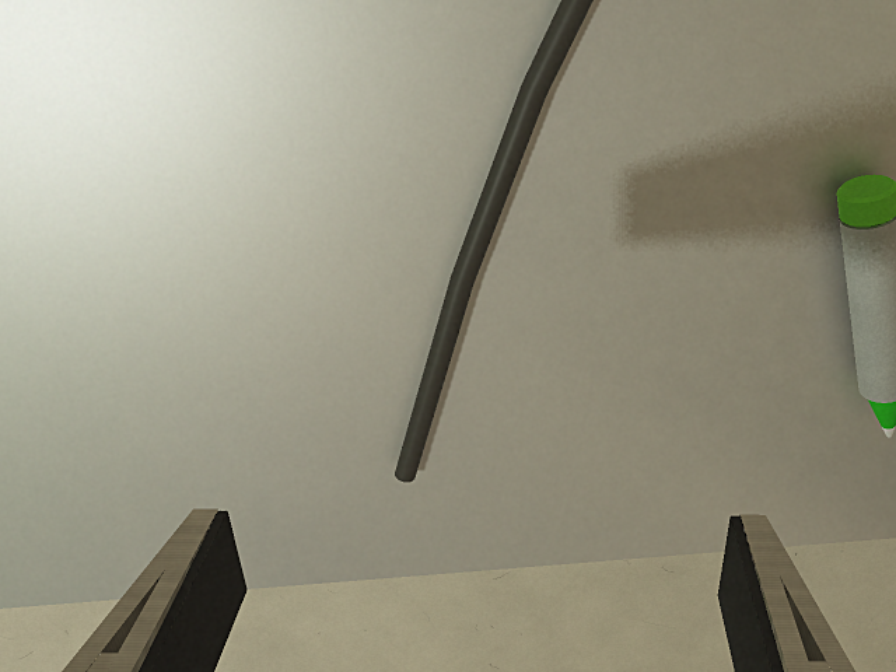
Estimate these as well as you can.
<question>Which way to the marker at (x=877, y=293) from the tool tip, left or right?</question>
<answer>Right, that's it.</answer>
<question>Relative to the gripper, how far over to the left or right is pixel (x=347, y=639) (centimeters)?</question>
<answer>6.4 centimeters to the left or so.</answer>
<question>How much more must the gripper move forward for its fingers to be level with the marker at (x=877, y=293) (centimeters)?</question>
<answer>Something like 11.2 centimeters.</answer>
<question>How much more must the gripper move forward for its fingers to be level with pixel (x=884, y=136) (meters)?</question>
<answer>About 0.127 meters, forward only.</answer>
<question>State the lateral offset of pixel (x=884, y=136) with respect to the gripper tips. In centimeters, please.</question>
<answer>Something like 10.1 centimeters to the right.</answer>
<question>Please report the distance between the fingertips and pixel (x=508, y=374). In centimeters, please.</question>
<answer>I estimate 12.8 centimeters.</answer>
